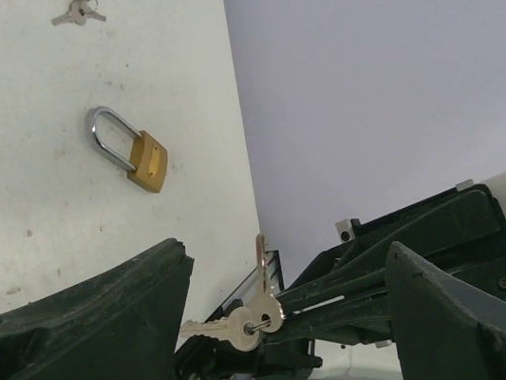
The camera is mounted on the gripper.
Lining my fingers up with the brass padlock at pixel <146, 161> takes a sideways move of 16.3 centimetres left.
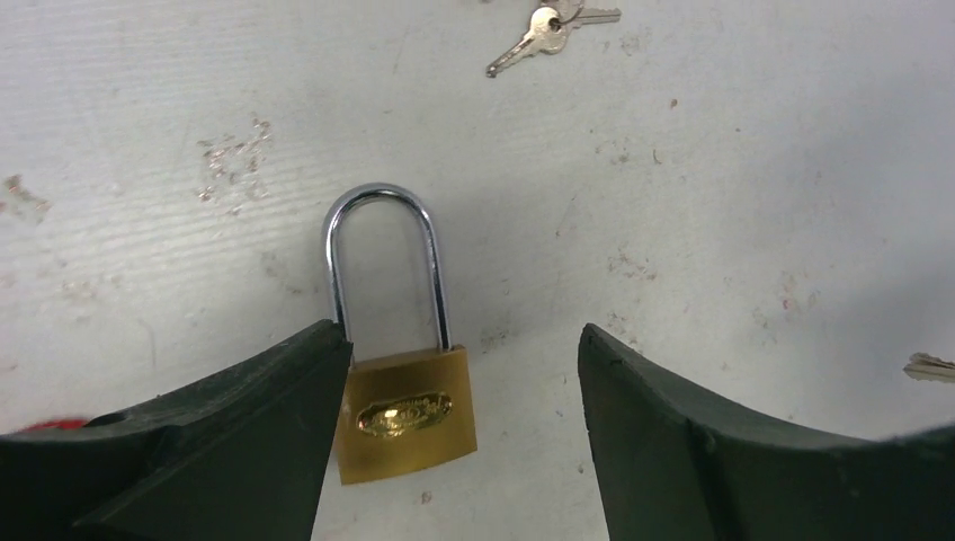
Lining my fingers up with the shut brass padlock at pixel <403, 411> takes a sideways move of 2.3 centimetres left.
